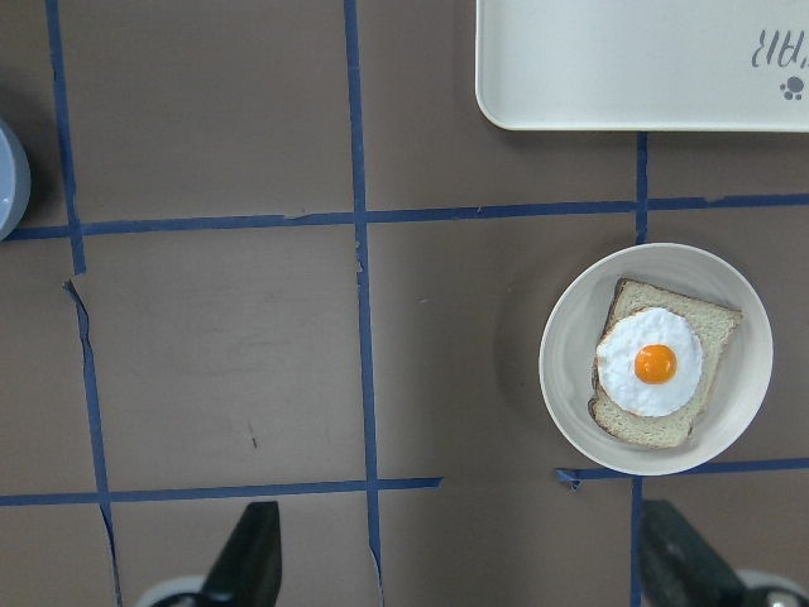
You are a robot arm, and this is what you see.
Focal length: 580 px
Check the wrist cam and decide if the hand goes up or down to aim at the plate seen at (680, 268).
[A] up
[B] down
Answer: A
If I want the fingers aimed exactly at the bread, how do I shift them without going forward?
[A] 24 centimeters right, 1 centimeter up
[B] 24 centimeters left, 1 centimeter up
Answer: A
What lateral offset do the fingertips have to make up to be aligned with the plate seen at (680, 268)?
[A] 22 centimeters left
[B] 22 centimeters right
Answer: B
Find the distance between the plate seen at (680, 268) and the camera.
[A] 103 centimeters
[B] 216 centimeters
[C] 50 centimeters
Answer: C
How far ahead of your fingertips is the bread, counting only the way the gripper faces?
[A] 12 centimeters
[B] 34 centimeters
[C] 20 centimeters
Answer: B
